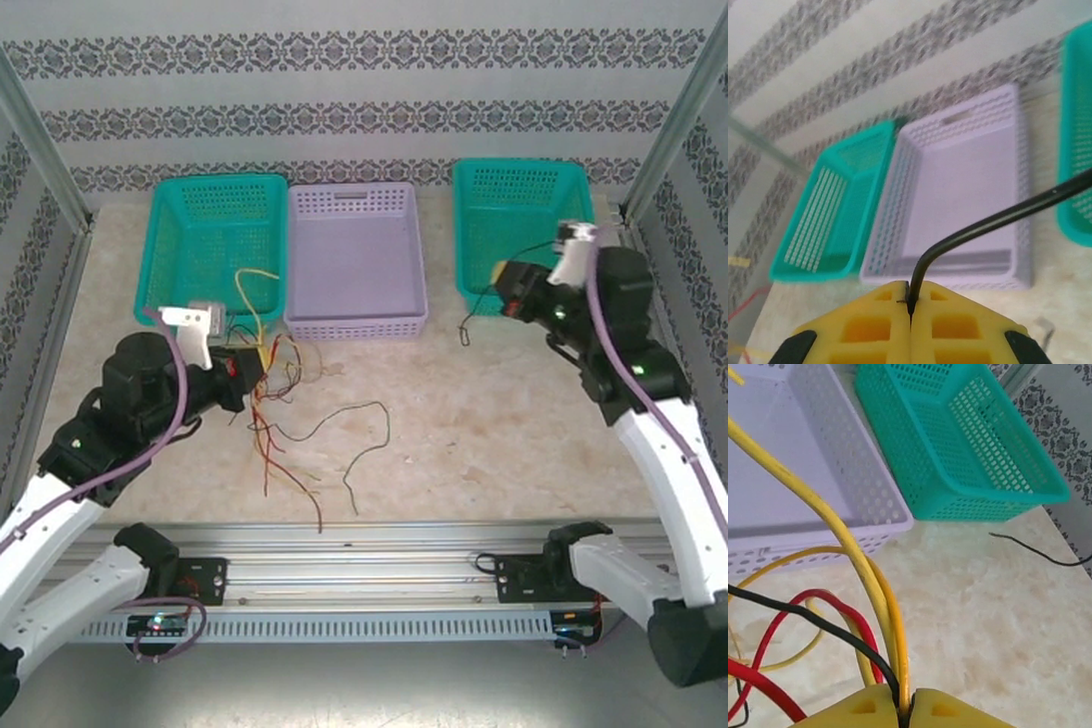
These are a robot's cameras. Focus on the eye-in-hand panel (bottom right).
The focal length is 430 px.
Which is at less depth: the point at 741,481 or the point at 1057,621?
The point at 741,481.
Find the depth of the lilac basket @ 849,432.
Approx. 51.3 centimetres.
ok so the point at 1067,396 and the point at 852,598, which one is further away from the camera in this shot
The point at 1067,396.
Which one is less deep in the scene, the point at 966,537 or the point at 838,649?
The point at 838,649.
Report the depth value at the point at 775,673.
Approx. 37.0 centimetres.
